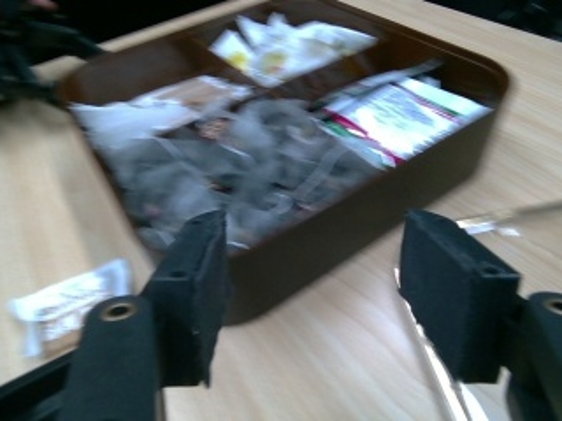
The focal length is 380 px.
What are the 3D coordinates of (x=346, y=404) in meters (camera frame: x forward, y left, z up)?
(0.179, -0.031, -0.091)

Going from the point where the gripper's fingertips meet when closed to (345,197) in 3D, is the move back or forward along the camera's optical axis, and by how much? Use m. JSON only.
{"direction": "forward", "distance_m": 0.074}

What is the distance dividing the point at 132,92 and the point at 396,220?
258 mm

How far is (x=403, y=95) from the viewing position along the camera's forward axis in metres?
0.25

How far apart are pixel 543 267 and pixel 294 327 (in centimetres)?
14.7

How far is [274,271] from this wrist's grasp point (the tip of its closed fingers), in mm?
82

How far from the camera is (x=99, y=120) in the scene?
0.27 metres

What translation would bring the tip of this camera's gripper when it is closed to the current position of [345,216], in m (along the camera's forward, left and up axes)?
(0.084, -0.024, 0.003)

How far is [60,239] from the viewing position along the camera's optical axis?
26.7 centimetres

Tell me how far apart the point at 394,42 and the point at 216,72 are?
0.15m

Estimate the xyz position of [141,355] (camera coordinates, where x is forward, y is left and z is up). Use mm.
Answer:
(56, 21, -21)

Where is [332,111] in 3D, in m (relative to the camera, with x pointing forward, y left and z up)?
(0.257, -0.035, 0.067)

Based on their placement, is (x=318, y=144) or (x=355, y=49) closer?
(x=318, y=144)

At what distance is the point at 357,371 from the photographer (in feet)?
0.62

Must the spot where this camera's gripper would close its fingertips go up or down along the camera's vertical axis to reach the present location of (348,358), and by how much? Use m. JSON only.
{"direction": "down", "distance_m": 0.069}

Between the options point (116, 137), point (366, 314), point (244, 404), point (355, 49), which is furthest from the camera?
point (355, 49)

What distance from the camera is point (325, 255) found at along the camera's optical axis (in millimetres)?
209

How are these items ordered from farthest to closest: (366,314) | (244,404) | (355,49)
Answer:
(355,49), (366,314), (244,404)

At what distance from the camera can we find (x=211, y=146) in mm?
230

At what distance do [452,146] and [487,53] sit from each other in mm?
240

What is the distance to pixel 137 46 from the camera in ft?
1.07

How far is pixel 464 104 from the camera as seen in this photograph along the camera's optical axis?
236 millimetres

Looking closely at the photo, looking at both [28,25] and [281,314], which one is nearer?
[281,314]

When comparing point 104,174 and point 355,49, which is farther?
point 355,49

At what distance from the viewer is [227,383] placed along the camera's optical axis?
0.623ft

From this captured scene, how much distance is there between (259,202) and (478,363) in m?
0.15

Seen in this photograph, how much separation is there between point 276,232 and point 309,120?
0.10 metres
